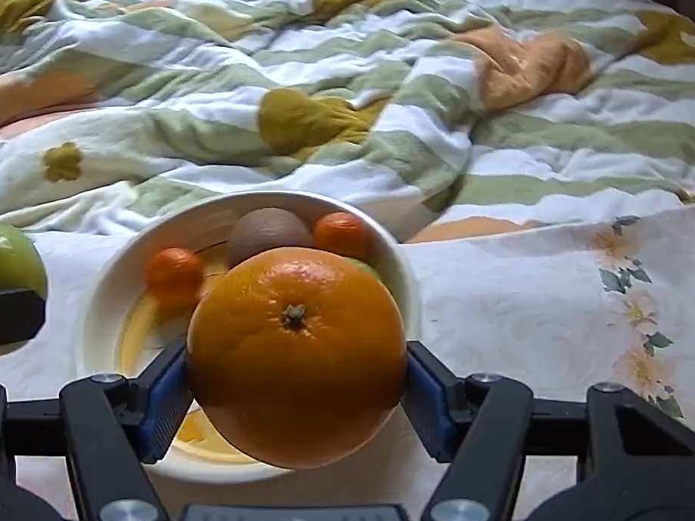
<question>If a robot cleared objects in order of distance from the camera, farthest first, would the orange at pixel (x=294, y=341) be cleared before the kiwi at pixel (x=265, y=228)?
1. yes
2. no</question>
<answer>2.</answer>
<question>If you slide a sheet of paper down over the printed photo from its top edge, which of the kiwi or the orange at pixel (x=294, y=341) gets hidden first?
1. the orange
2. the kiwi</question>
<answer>2.</answer>
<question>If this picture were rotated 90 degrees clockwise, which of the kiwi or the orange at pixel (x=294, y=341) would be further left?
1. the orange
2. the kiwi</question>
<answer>1.</answer>
